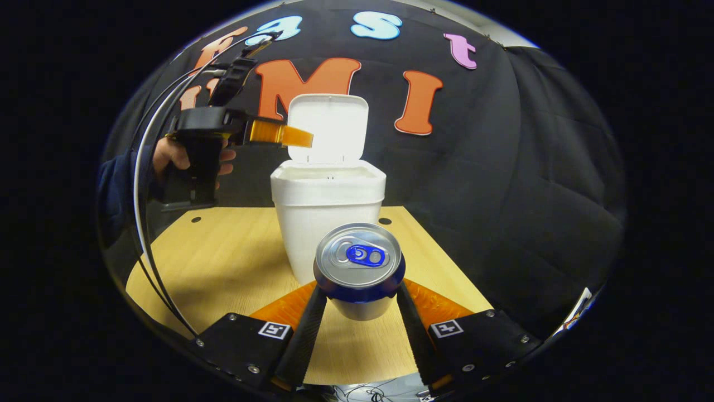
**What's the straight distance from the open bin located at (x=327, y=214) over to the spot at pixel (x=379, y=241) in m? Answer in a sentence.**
The open bin located at (x=327, y=214) and the spot at pixel (x=379, y=241) sit about 0.175 m from each other.

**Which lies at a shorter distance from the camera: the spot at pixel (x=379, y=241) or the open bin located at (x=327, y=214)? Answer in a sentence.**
From the camera's viewpoint, the closer of the spot at pixel (x=379, y=241) and the open bin located at (x=327, y=214) is the spot at pixel (x=379, y=241).

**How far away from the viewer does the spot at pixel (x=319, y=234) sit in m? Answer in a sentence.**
Along the camera's viewing axis, the spot at pixel (x=319, y=234) is 0.295 m out.

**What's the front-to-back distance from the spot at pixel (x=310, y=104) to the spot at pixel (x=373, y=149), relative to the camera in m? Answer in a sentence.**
With the spot at pixel (x=310, y=104) set to zero depth, the spot at pixel (x=373, y=149) sits at 0.284 m.

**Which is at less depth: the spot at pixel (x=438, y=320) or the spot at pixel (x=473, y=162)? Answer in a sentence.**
Weighing the spot at pixel (x=438, y=320) against the spot at pixel (x=473, y=162) for camera distance, the nearer is the spot at pixel (x=438, y=320).

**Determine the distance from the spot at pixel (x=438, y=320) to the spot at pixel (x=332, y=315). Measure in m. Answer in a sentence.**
The distance separating the spot at pixel (x=438, y=320) and the spot at pixel (x=332, y=315) is roughly 0.304 m.

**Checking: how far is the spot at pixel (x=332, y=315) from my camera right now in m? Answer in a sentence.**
The camera depth at the spot at pixel (x=332, y=315) is 0.299 m.

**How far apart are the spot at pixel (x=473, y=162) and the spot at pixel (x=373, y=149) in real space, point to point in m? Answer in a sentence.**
In the real scene, the spot at pixel (x=473, y=162) and the spot at pixel (x=373, y=149) are separated by 0.407 m, point to point.

